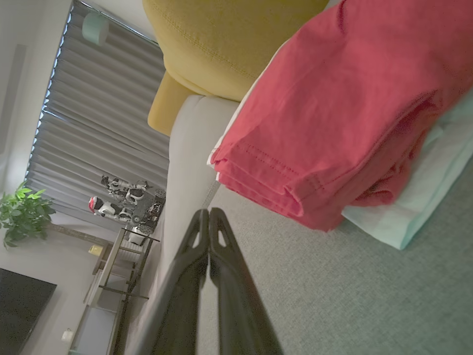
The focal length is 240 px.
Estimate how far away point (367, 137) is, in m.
0.129
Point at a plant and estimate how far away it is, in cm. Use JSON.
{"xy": [23, 210], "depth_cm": 308.1}
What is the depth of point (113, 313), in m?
2.567
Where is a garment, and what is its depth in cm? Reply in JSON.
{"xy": [376, 67], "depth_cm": 13.5}
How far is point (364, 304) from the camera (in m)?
0.142
